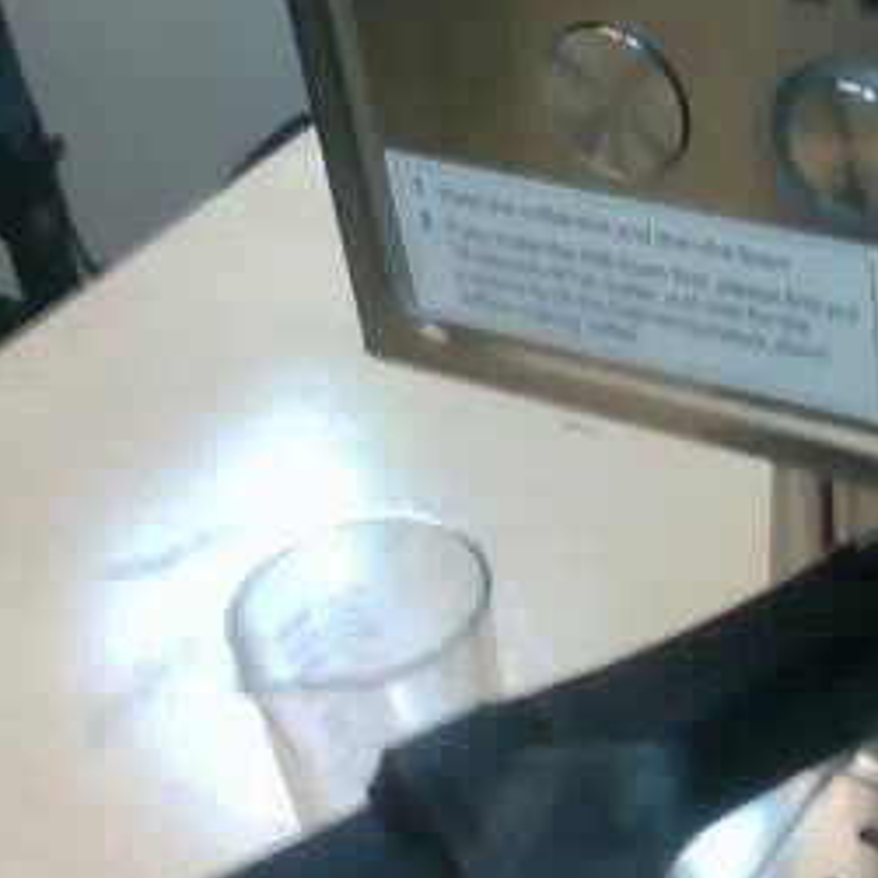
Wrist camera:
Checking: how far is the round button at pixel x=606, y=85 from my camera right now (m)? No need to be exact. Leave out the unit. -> 0.25
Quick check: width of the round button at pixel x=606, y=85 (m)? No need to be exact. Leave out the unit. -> 0.02
